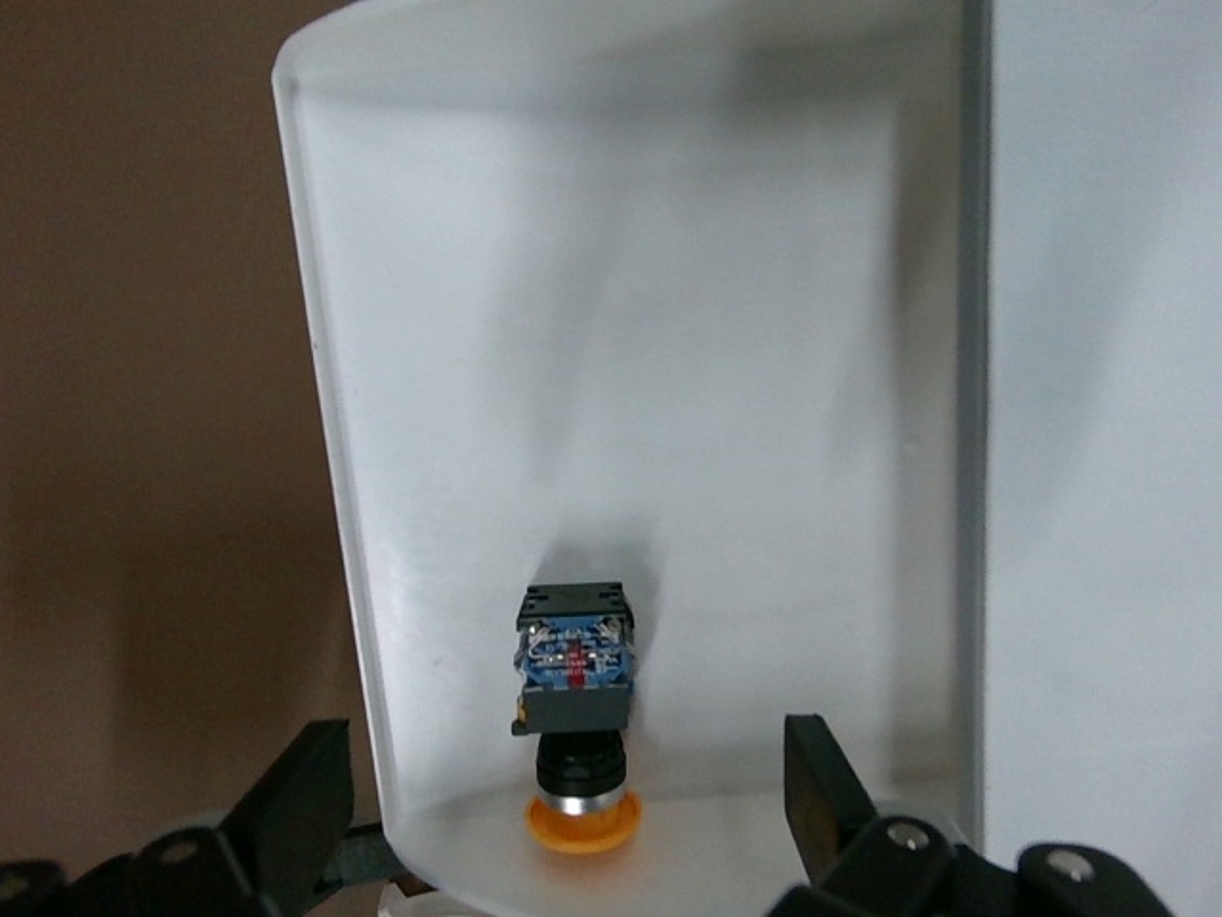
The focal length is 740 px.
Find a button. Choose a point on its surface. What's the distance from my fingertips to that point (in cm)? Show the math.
Where the fingertips would meet: at (566, 730), depth: about 16.4 cm
Button: at (573, 698), depth: about 21.9 cm
Ahead = object depth - fingertip depth = 21.9 - 16.4 = 5.5 cm
Right of the fingertips: about -0.2 cm
Down from the fingertips: about 1.1 cm
Straight-line distance = sqrt(ahead^2 + right^2 + down^2) = sqrt(5.5^2 + (-0.2)^2 + 1.1^2) = 5.6 cm
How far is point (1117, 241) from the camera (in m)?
0.185
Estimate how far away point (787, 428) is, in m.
0.239
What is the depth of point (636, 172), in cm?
22.2
